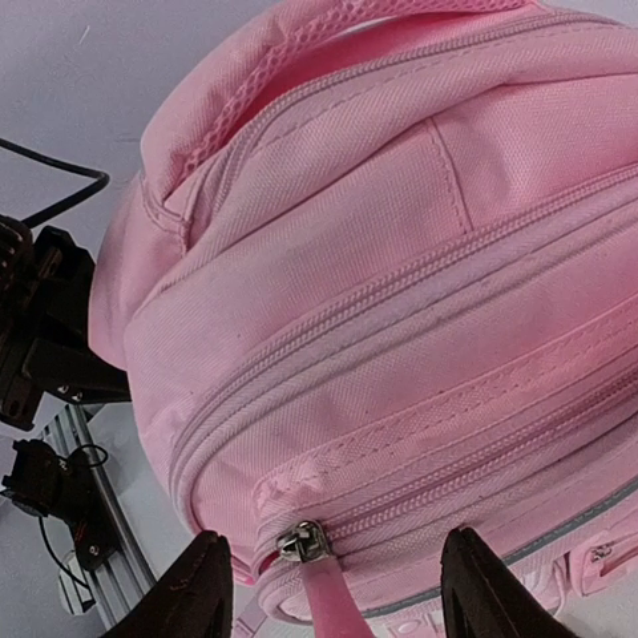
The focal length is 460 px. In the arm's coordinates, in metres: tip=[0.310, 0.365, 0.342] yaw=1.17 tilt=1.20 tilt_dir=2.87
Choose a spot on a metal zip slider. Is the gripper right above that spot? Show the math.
Metal zip slider: at (305, 544)
Spot straight below the gripper: (381, 566)
Error right in the image ≈ -0.016 m
Error up in the image ≈ 0.005 m
Image right, in the arm's axes = (cos(yaw), sin(yaw)) = (cos(1.17), sin(1.17)) = (0.390, 0.921)
Image up, in the arm's axes = (-sin(yaw), cos(yaw)) = (-0.921, 0.390)
Move = error right * image right + error up * image up = -0.016 * (0.390, 0.921) + 0.005 * (-0.921, 0.390) = (-0.011, -0.013) m
Goal = tip + move = (0.310, 0.365) + (-0.011, -0.013) = (0.299, 0.352) m
Length of the move = sqrt((-0.011)^2 + (-0.013)^2) = 0.017 m
Lined up (within 0.02 m)? 0.017 < 0.02, so yes
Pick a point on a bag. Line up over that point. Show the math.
Bag: at (437, 273)
Spot straight below the gripper: (381, 566)
Error right in the image ≈ 0.031 m
Error up in the image ≈ 0.055 m
Image right, in the arm's axes = (cos(yaw), sin(yaw)) = (cos(1.17), sin(1.17)) = (0.390, 0.921)
Image up, in the arm's axes = (-sin(yaw), cos(yaw)) = (-0.921, 0.390)
Move = error right * image right + error up * image up = 0.031 * (0.390, 0.921) + 0.055 * (-0.921, 0.390) = (-0.039, 0.050) m
Goal = tip + move = (0.310, 0.365) + (-0.039, 0.050) = (0.271, 0.415) m
Length of the move = sqrt((-0.039)^2 + 0.050^2) = 0.063 m
Already lined up (within 0.02 m)? 0.063 >= 0.02, so no
